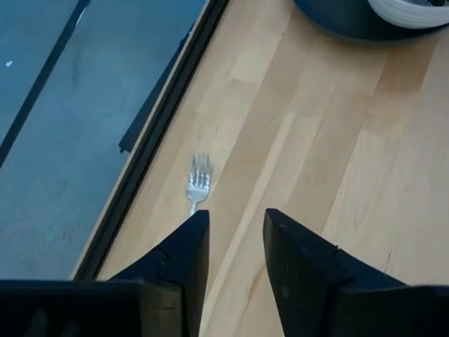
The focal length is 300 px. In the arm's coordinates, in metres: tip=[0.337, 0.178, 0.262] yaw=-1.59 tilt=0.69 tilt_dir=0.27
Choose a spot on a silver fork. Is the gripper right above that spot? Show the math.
Silver fork: pixel (199, 178)
Going straight down, the gripper lands at: (271, 254)
Gap right in the image ≈ -0.088 m
Gap up in the image ≈ 0.097 m
Image right, in the arm's axes = (cos(yaw), sin(yaw)) = (cos(-1.59), sin(-1.59)) = (-0.019, -1.000)
Image up, in the arm's axes = (-sin(yaw), cos(yaw)) = (1.000, -0.019)
Move = gap right · image right + gap up · image up = -0.088 · (-0.019, -1.000) + 0.097 · (1.000, -0.019) = (0.099, 0.086) m
Target = tip + move = (0.337, 0.178) + (0.099, 0.086) = (0.436, 0.264) m
Distance to move = √(0.099² + 0.086²) = 0.131 m
Lined up (within 0.02 m)? 0.131 ≥ 0.02, so no
